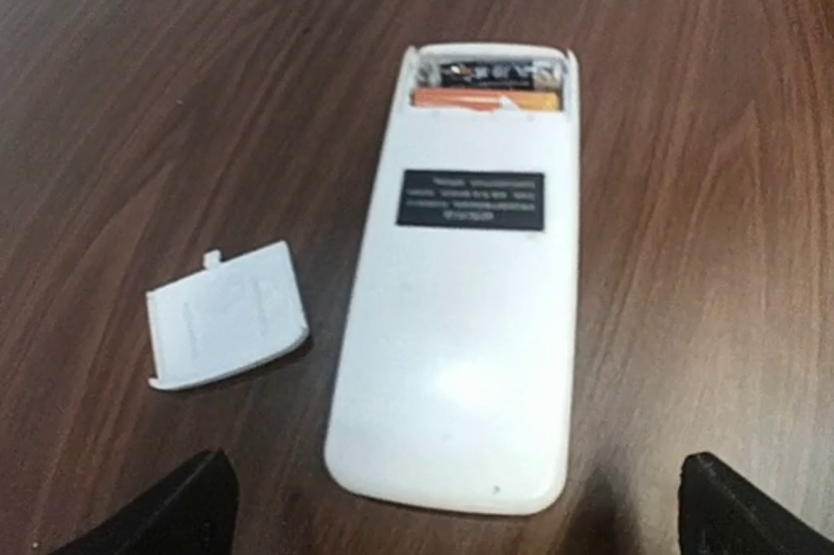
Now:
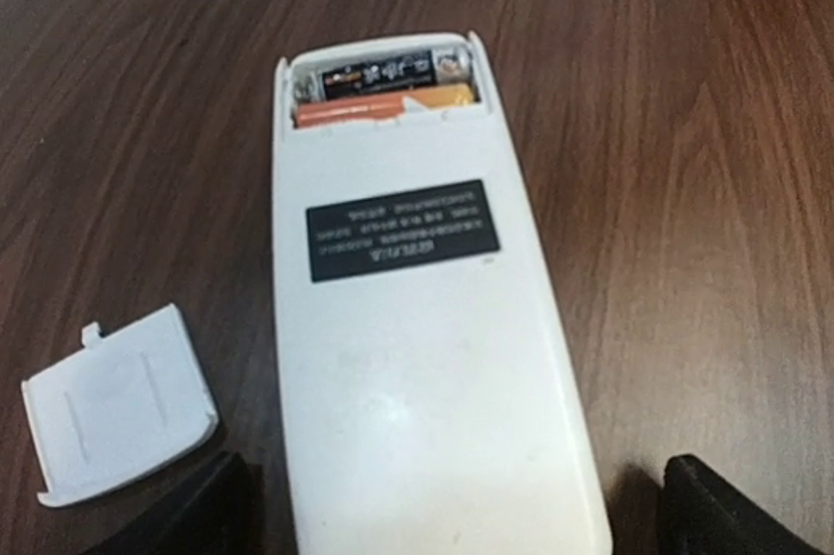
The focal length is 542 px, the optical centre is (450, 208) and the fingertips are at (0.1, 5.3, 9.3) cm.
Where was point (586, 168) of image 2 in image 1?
[633, 165]
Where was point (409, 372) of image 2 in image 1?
[448, 307]
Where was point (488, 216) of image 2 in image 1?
[541, 203]
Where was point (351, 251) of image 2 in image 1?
[430, 208]
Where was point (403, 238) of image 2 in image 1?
[471, 206]
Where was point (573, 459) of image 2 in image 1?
[559, 396]
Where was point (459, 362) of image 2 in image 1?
[488, 309]
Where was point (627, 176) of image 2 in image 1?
[667, 176]
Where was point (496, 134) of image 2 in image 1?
[568, 138]
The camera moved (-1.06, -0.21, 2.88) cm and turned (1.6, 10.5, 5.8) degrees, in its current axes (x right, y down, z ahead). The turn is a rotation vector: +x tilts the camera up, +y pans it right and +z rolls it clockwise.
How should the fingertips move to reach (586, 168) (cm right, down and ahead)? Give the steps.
Match in image 1: (633, 165)
Lens distortion: small
With the camera's turn undone = (633, 165) rotated by (-1.6, -10.5, -5.8) degrees = (523, 169)
Shift in x = 523 − 586 = -63 px
Pixels from centre = 523 − 450 = 73 px
Depth = (focal length × move right − pixels from centre × move ahead) ÷ shift = (542 × (-1.06) − 73 × 2.88) ÷ (-63) = (-574.52 − 210.24) ÷ (-63) = -784.76 ÷ (-63) = 12.5 cm
Right of the camera = (x − centre x) × depth ÷ focal length = (586 − 450) × 12.5 ÷ 542 = 3.1 cm
Down from the camera = (y − centre y) × depth ÷ focal length = (168 − 208) × 12.5 ÷ 542 = -0.9 cm
From the fingertips = (right, down, depth) − fingertips = (3.1, -0.9, 12.5) − (0.1, 5.3, 9.3) = (3.0, -6.2, 3.2) cm
Between the fingers? no
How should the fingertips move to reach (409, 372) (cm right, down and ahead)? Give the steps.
Match in image 1: (448, 307)
Lens distortion: too large to triangulate
Depth by eye ≈ 8.9 cm
Right of the camera = (x − centre x) × depth ÷ focal length = (409 − 450) × 8.9 ÷ 542 = -0.7 cm
Down from the camera = (y − centre y) × depth ÷ focal length = (372 − 208) × 8.9 ÷ 542 = 2.7 cm
From the fingertips = (right, down, depth) − fingertips = (-0.7, 2.7, 8.9) − (0.1, 5.3, 9.3) = (-0.8, -2.6, -0.4) cm
Between the fingers? no
